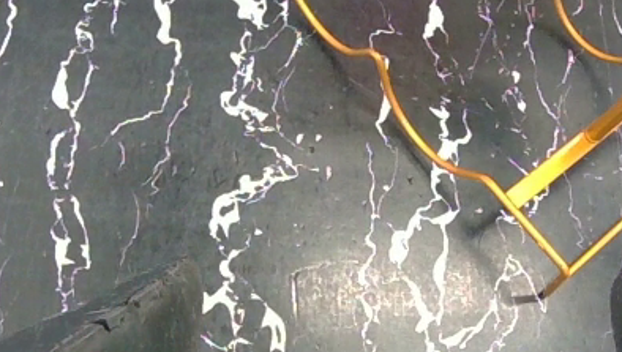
Query: How far is the spot at (445, 108) from where the picture was taken? Answer in a sentence.
Result: The estimated depth of the spot at (445, 108) from the camera is 45 cm.
Query: Compute the depth of the spot at (449, 262) in camera coordinates. Answer in a sentence.
Result: In this image, the depth of the spot at (449, 262) is roughly 41 cm.
Query: How far would I have to move to get from the spot at (445, 108) to the spot at (600, 321) in a straight line? Answer in a sentence.
Result: Going straight from the spot at (445, 108) to the spot at (600, 321) covers 17 cm.
Query: Can you tell how far the spot at (123, 228) is from the camera? Answer in a sentence.
Result: Seen from the camera, the spot at (123, 228) lies at a depth of 41 cm.
